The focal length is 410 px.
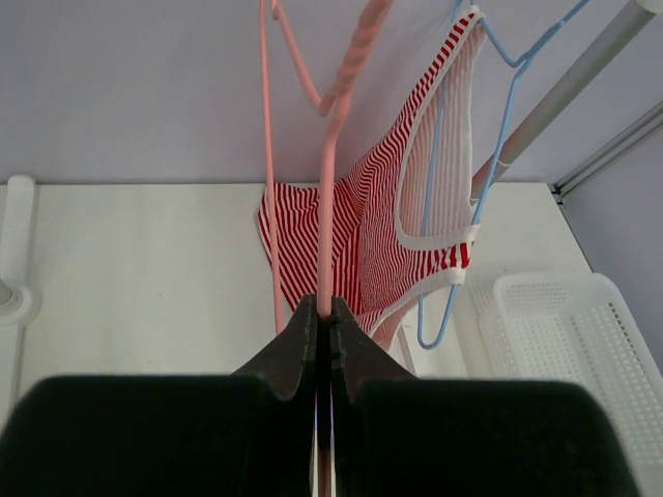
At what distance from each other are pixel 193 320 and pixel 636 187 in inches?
35.08

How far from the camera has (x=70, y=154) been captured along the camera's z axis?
0.538 metres

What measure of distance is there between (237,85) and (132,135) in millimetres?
161

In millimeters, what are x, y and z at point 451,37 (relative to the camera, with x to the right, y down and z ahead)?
(125, -227, 423)

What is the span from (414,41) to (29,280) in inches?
22.67

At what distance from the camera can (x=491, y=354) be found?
2.128 feet

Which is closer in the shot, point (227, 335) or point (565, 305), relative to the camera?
point (227, 335)

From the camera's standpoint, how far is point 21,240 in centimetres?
51.7

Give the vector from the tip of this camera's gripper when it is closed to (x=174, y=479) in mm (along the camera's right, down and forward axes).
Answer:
(-12, 0, -115)

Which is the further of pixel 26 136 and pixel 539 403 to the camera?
pixel 26 136

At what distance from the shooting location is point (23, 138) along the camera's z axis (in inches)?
19.52

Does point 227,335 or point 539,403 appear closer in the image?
point 539,403

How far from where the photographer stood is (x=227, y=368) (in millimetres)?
83

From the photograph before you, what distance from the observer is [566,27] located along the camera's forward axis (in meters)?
0.534

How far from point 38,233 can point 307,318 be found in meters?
0.586

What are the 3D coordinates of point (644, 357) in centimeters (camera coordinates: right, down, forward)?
(49.6, 16.8, 63.6)

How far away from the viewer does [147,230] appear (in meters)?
0.594

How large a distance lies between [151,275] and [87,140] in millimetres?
196

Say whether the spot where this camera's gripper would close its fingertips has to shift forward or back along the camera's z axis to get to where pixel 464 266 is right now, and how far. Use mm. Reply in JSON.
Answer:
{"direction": "forward", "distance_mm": 158}

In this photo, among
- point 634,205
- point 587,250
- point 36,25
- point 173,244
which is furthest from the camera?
point 587,250

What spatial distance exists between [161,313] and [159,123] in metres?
0.252

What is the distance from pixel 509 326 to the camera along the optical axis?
0.582m

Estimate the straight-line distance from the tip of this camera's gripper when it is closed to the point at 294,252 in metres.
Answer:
0.499

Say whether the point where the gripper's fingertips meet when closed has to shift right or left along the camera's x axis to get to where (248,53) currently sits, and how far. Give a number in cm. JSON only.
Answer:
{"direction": "left", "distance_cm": 9.6}

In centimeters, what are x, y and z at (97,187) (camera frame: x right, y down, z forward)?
(-35.3, -9.7, 60.1)

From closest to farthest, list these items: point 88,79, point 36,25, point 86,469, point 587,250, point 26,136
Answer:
point 86,469, point 36,25, point 88,79, point 26,136, point 587,250

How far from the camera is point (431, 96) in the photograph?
440 mm
